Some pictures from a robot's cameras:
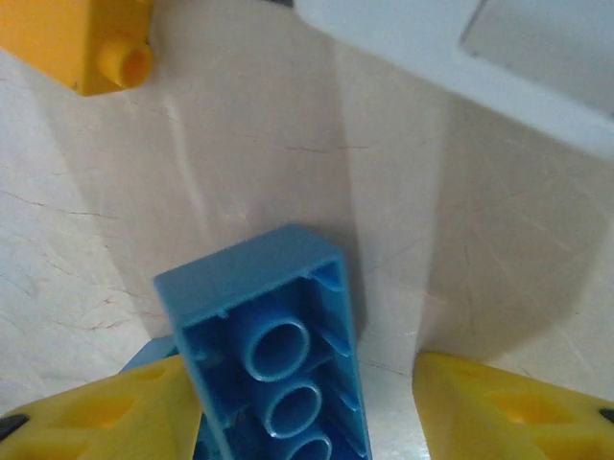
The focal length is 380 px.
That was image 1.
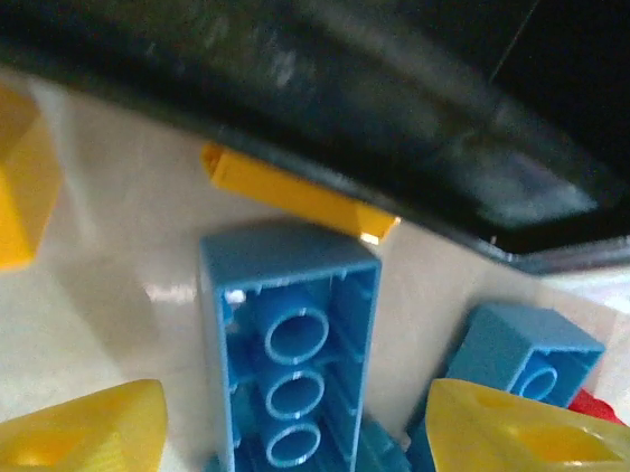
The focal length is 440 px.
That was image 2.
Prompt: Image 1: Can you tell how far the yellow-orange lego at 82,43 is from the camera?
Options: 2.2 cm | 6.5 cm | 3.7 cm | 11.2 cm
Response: 6.5 cm

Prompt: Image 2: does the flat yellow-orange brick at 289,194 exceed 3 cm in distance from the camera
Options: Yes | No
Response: Yes

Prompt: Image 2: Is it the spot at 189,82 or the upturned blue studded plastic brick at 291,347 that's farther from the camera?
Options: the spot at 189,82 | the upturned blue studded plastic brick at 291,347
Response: the upturned blue studded plastic brick at 291,347

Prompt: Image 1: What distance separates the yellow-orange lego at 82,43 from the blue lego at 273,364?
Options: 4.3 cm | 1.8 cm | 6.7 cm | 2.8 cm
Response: 6.7 cm

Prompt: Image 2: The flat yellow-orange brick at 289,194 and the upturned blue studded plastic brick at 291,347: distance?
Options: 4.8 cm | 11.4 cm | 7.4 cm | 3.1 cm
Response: 3.1 cm

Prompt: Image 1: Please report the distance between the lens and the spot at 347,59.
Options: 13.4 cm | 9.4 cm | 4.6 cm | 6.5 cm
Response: 6.5 cm

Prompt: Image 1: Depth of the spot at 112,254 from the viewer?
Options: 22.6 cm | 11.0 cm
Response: 11.0 cm

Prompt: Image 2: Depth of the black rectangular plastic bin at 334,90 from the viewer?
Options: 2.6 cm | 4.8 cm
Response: 4.8 cm

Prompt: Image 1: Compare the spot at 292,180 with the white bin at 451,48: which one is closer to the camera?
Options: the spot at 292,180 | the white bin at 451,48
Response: the white bin at 451,48

